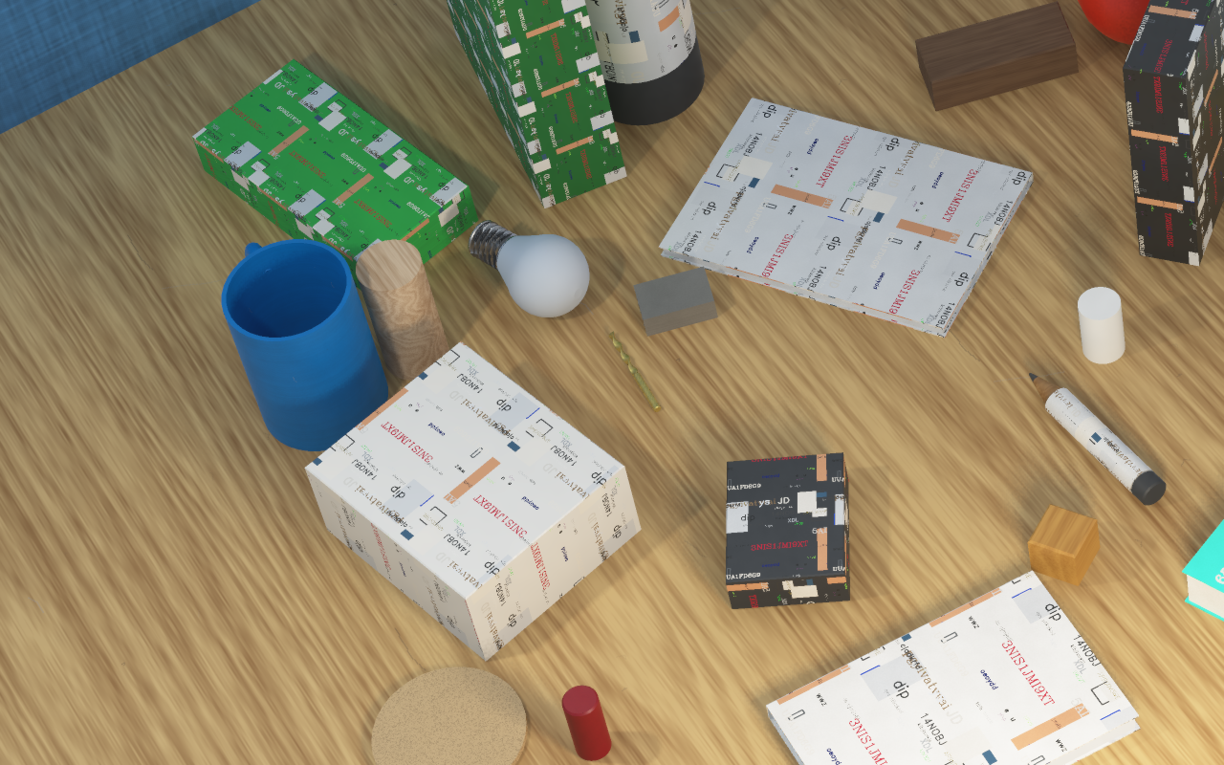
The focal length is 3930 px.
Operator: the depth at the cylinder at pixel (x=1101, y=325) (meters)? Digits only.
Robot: 2.33
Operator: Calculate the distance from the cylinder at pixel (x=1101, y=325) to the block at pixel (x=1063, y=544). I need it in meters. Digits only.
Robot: 0.16
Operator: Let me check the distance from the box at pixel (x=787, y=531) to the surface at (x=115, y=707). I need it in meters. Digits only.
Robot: 0.41
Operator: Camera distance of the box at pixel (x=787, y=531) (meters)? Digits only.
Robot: 2.28
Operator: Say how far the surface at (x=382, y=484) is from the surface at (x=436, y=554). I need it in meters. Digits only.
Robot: 0.06
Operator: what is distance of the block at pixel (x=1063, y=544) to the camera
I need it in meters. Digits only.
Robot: 2.24
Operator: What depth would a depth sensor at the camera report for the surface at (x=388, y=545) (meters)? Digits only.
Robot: 2.29
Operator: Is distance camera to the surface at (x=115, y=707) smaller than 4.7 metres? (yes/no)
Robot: Yes
